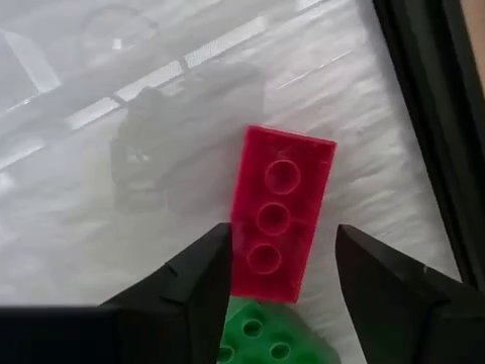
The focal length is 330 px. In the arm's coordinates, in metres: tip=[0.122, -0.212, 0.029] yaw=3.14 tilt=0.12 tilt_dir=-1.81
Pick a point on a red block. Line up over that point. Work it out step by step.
Red block: pixel (279, 213)
Spot straight below the gripper: (284, 221)
Gap right in the picture ≈ -0.001 m
Gap up in the picture ≈ 0.003 m
Picture right, in the arm's axes = (cos(yaw), sin(yaw)) = (cos(3.14), sin(3.14)) = (-1.000, 0.002)
Picture up, in the arm's axes = (-sin(yaw), cos(yaw)) = (-0.002, -1.000)
Move = gap right × picture right + gap up × picture up = -0.001 × (-1.000, 0.002) + 0.003 × (-0.002, -1.000) = (0.001, -0.003) m
New position = tip + move = (0.122, -0.212) + (0.001, -0.003) = (0.123, -0.215) m
Distance to move = √(0.001² + (-0.003)²) = 0.003 m
Lined up before the move (within 0.02 m)? 0.003 < 0.02, so yes
